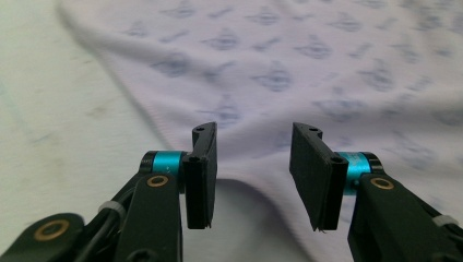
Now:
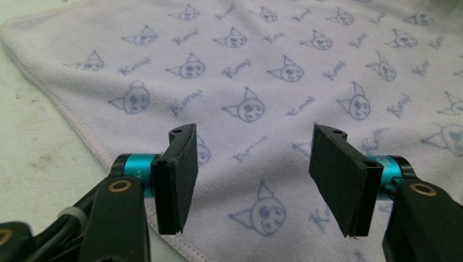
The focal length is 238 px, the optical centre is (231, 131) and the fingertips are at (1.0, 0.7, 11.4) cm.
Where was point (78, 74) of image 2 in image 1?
[125, 40]
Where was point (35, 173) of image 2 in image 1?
[90, 121]
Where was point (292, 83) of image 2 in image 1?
[317, 60]
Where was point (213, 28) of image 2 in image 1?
[246, 6]
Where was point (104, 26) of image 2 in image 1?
[146, 0]
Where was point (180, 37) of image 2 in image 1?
[215, 13]
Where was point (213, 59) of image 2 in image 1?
[245, 34]
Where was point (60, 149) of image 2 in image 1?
[111, 102]
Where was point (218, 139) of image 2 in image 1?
[248, 103]
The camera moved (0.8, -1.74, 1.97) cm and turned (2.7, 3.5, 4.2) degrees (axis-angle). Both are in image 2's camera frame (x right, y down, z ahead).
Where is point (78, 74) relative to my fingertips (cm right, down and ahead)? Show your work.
Same point in image 1: (125, 40)
Lens distortion: small
Corrected for the turn = (125, 40) rotated by (-2.7, -3.5, -4.2) degrees = (103, 59)
Disparity in x = 103 − 78 = 25 px
Pixels from centre = 103 − 231 = -128 px
Depth = (focal length × move right − pixels from centre × move ahead) / disparity = (238 × 0.8 − (-128) × 1.97) / 25 = (190.4 − (-252.16)) / 25 = 442.56 / 25 = 17.7 cm
Right of the camera = (x − centre x) × depth / focal length = (78 − 231) × 17.7 / 238 = -11.4 cm
Down from the camera = (y − centre y) × depth / focal length = (74 − 131) × 17.7 / 238 = -4.2 cm
Offset = (right, down, depth) − fingertips = (-11.4, -4.2, 17.7) − (1.0, 0.7, 11.4) = (-12.4, -4.9, 6.3) cm
Between the fingers? no
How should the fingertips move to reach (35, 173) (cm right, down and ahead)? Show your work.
Same point in image 1: (90, 121)
Lens distortion: small
Corrected for the turn = (90, 121) rotated by (-2.7, -3.5, -4.2) degrees = (70, 143)
Disparity in x = 70 − 35 = 35 px
Pixels from centre = 70 − 231 = -161 px
Depth = (focal length × move right − pixels from centre × move ahead) / disparity = (238 × 0.8 − (-161) × 1.97) / 35 = (190.4 − (-317.17)) / 35 = 507.57 / 35 = 14.5 cm
Right of the camera ≈ -12.1 cm
Down from the camera ≈ 2.6 cm
Offset = (right, down, depth) − fingertips = (-12.1, 2.6, 14.5) − (1.0, 0.7, 11.4) = (-13.1, 1.9, 3.1) cm
Between the fingers? no
